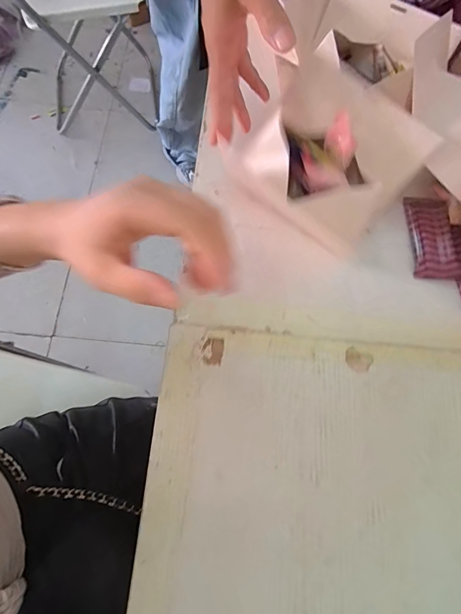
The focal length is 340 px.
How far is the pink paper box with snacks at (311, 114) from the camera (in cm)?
34.9
